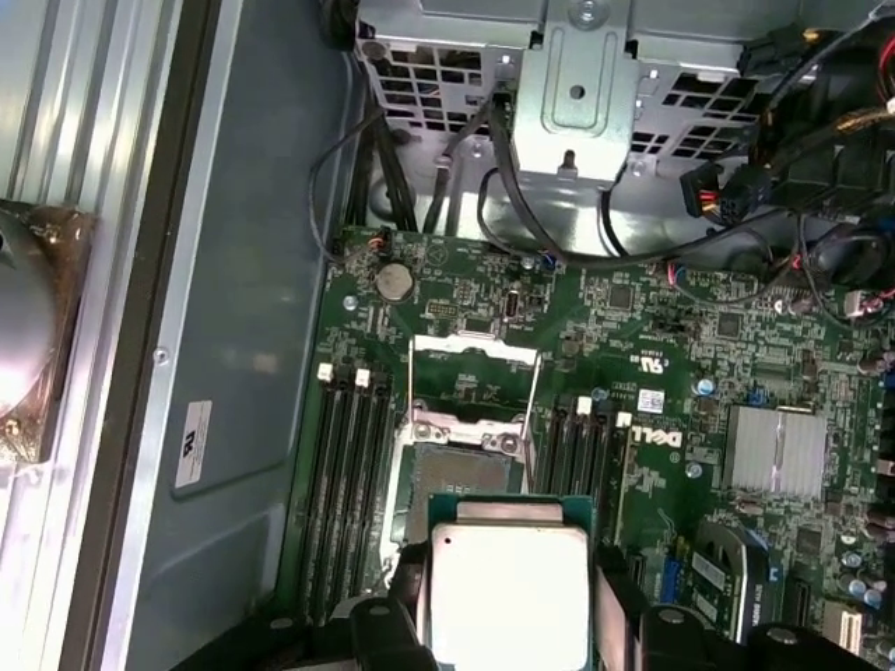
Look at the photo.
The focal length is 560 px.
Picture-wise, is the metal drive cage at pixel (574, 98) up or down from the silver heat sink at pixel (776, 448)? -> up
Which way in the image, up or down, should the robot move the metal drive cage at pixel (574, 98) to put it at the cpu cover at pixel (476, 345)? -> down
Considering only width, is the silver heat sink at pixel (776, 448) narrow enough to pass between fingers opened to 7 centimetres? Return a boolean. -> true
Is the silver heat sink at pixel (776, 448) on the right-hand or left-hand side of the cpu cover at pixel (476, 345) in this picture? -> right
